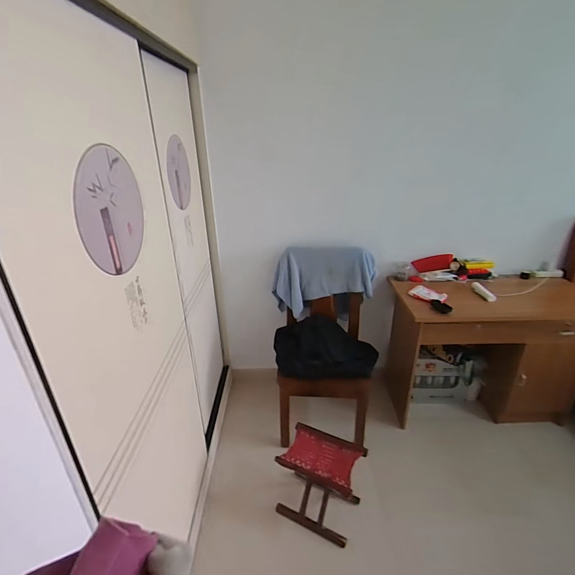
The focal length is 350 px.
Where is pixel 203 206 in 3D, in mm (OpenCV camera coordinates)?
(-433, -421, 1789)

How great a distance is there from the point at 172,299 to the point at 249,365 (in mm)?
905

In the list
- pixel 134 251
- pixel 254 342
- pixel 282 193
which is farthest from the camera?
pixel 254 342

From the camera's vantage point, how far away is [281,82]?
1.634 meters

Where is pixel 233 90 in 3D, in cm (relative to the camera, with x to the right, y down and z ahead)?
(-26.1, -95.8, 168.3)

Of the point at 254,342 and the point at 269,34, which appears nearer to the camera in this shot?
the point at 269,34

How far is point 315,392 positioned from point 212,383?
0.583 metres

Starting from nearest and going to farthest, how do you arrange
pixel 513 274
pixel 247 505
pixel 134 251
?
pixel 134 251
pixel 247 505
pixel 513 274

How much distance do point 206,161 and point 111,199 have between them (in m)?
1.025

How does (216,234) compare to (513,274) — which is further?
(513,274)

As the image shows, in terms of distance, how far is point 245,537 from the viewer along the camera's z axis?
1.445 meters

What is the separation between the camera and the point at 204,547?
1.417 m

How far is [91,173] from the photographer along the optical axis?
2.293ft

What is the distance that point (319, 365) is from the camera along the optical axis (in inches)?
67.65

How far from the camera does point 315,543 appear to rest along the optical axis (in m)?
1.413

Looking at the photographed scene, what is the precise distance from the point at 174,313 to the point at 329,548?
114.2 cm

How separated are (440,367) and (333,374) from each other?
2.345 ft

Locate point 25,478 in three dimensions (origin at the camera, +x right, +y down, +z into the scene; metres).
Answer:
(-0.409, 0.298, 0.539)

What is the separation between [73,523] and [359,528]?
4.039 ft

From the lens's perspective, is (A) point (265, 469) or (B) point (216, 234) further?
(B) point (216, 234)

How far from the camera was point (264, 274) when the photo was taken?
1913 millimetres

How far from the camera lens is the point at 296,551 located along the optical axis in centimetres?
139.6

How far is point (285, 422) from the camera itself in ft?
5.812
